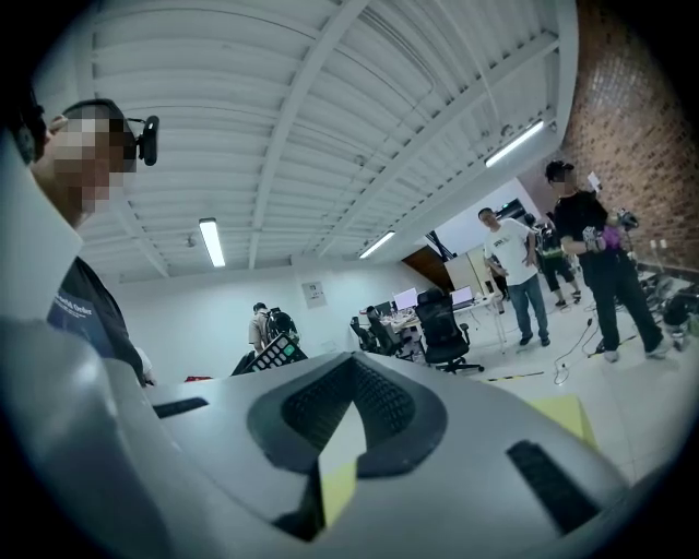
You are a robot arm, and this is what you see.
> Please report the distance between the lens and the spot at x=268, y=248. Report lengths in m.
3.18 m
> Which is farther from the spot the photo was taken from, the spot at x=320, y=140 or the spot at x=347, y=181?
the spot at x=347, y=181
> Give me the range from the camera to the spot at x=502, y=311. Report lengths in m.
2.81 m
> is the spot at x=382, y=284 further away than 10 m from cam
no
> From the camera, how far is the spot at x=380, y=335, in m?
2.68 m
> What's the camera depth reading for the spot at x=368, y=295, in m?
4.55 m
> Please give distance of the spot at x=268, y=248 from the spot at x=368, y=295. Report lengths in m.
2.83 m
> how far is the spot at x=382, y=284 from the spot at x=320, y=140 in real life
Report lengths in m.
4.13 m
